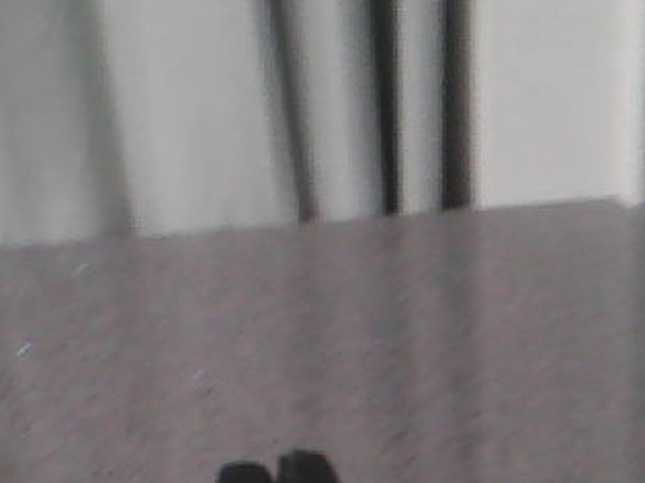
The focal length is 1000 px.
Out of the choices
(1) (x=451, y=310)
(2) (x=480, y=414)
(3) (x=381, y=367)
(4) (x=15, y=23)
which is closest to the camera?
(2) (x=480, y=414)

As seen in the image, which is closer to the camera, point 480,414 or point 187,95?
point 480,414

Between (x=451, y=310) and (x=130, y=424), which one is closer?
(x=130, y=424)

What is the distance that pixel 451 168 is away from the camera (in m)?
0.84

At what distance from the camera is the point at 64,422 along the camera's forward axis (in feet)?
1.74

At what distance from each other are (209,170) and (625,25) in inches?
13.44

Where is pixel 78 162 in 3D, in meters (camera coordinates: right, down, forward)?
(-0.192, -0.062, 0.783)

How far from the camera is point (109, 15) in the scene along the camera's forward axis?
2.464 feet

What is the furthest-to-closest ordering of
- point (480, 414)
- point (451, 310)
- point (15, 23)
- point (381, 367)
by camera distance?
point (15, 23)
point (451, 310)
point (381, 367)
point (480, 414)

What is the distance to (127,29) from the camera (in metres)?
0.75

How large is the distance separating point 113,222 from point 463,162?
11.50 inches

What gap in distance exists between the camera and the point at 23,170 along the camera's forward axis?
769 millimetres

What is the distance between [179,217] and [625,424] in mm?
418

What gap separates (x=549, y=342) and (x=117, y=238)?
358mm

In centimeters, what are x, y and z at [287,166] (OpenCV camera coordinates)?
(-2.7, -5.9, 78.7)

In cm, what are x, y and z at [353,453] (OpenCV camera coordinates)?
(1.5, 10.4, 49.1)

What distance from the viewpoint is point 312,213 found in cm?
81.9

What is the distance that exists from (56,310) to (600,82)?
45.6 cm

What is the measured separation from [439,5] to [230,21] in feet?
0.53

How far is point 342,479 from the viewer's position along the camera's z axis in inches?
18.52

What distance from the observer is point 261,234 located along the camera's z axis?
2.582 ft

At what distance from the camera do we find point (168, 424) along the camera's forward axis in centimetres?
52.3
